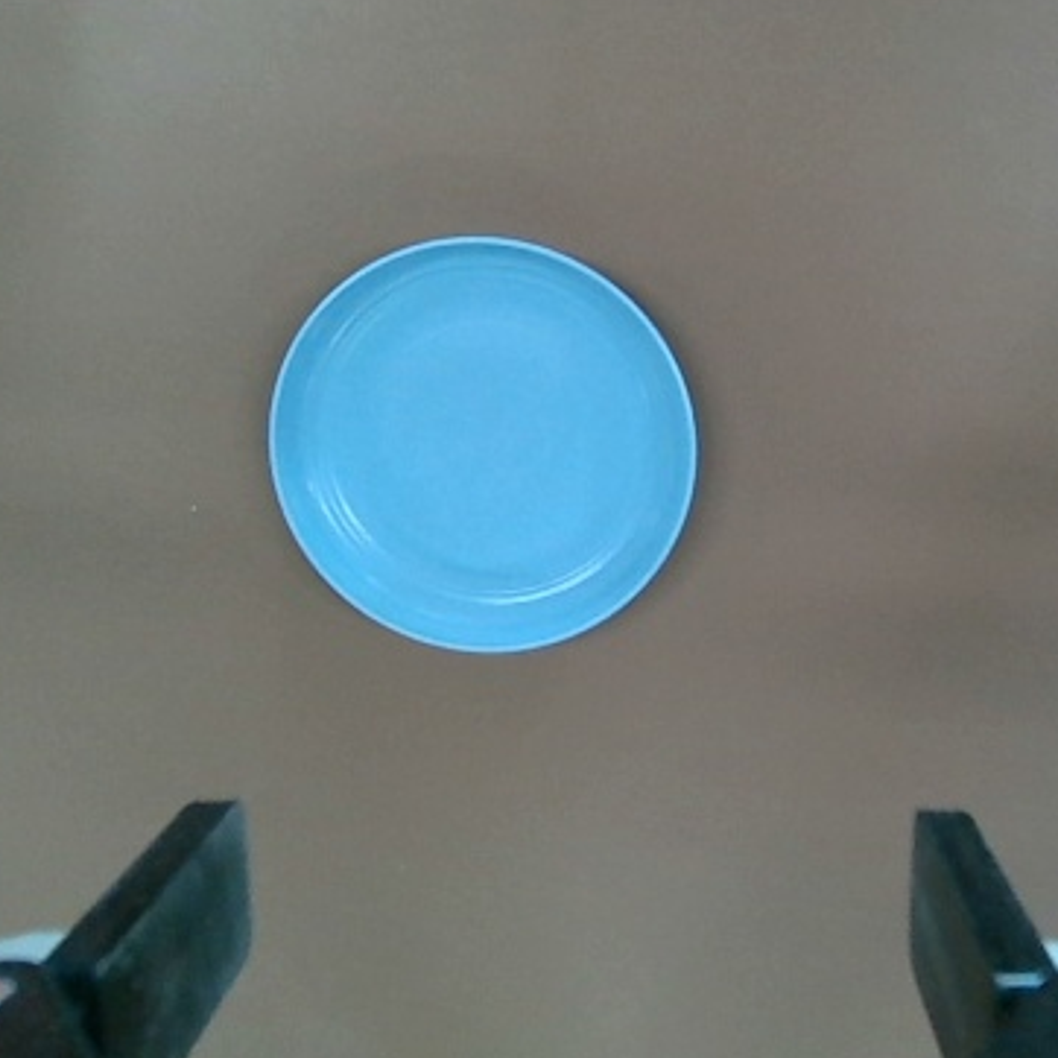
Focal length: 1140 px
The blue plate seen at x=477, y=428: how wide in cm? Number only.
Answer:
20.0
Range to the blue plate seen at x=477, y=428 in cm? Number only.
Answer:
54.3
